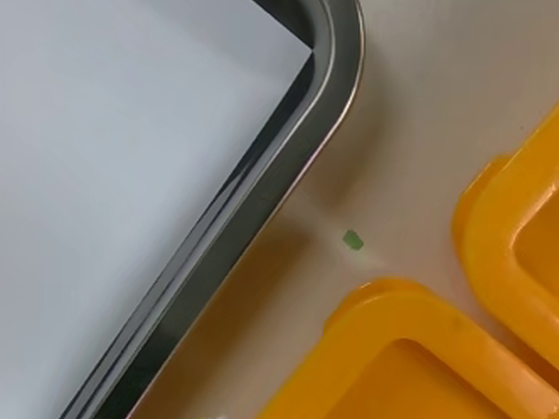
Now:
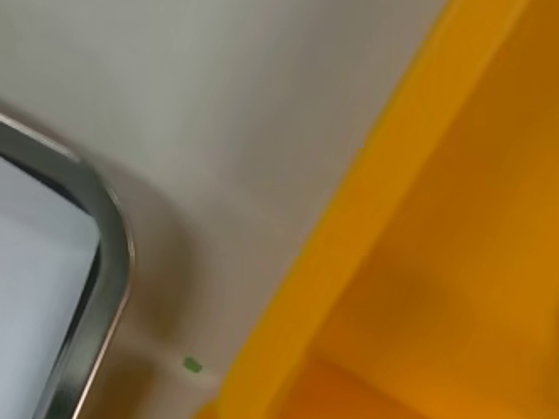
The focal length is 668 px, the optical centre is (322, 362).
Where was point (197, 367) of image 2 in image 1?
[358, 244]
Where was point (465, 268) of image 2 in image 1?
out of view
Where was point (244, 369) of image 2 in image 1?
[512, 179]
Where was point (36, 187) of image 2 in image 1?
[236, 3]
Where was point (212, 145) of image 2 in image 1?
out of view
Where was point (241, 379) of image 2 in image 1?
[505, 191]
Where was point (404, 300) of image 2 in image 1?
out of view
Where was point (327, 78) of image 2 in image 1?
out of view
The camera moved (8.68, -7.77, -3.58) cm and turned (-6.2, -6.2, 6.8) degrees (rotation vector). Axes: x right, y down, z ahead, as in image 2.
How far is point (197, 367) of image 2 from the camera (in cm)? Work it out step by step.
Match in image 1: (358, 244)
Lens distortion: small
Without the rotation = (358, 244) rotated by (6.2, 6.2, -6.8) degrees = (414, 158)
Shift in x = 414 - 197 = 217 px
Pixels from centre = 414 - 322 = 92 px
Depth = (focal length × move right - pixels from centre × move ahead) / shift = (668 × 8.68 - 92 × (-3.58)) / 217 = (5798.24 - (-329.36)) / 217 = 6127.6 / 217 = 28.2 cm
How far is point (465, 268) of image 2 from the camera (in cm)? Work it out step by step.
Match in image 1: out of view, so can't triangulate
Depth ≈ 25.2 cm
